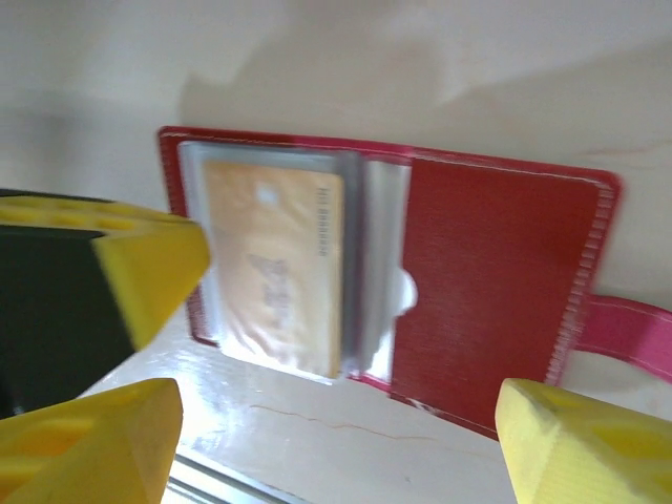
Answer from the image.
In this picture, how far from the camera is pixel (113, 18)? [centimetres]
around 15.3 centimetres
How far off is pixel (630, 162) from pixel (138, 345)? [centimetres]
around 14.8 centimetres
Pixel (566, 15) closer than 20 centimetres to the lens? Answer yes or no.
yes
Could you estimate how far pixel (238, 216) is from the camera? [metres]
around 0.155 metres
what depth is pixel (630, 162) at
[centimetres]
around 11.3 centimetres
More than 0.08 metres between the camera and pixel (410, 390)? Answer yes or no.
yes
